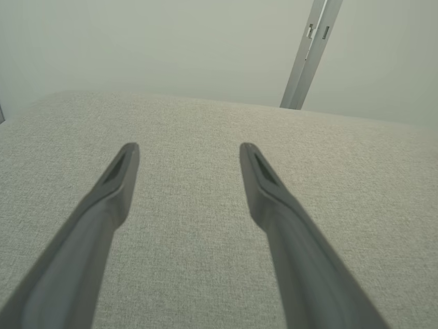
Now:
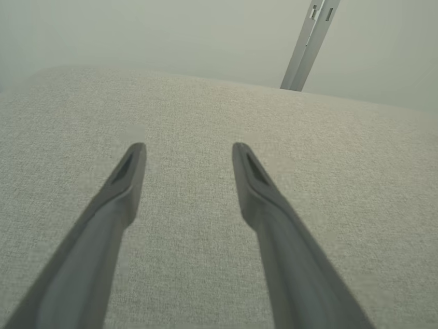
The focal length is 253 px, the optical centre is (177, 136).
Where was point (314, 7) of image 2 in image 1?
[311, 26]
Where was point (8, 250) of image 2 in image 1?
[13, 285]
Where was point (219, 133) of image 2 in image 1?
[219, 157]
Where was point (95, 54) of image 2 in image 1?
[97, 76]
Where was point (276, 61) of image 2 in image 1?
[275, 79]
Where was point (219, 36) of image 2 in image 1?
[218, 56]
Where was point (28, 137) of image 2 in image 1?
[33, 166]
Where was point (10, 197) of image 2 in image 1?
[15, 229]
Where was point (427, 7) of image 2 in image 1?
[422, 23]
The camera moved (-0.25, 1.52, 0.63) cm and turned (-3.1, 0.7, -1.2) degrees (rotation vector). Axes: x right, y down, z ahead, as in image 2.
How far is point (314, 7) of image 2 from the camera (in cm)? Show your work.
Same point in image 1: (311, 26)
Lens distortion: small
Without the rotation = (311, 26) rotated by (3.1, -0.7, 1.2) degrees = (313, 13)
Parallax in y = 13 - 7 = 6 px, too small to triangulate
Estimated depth ≈ 67.4 cm
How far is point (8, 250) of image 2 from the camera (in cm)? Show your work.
Same point in image 1: (13, 285)
Lens distortion: too large to triangulate
Estimated depth ≈ 18.8 cm
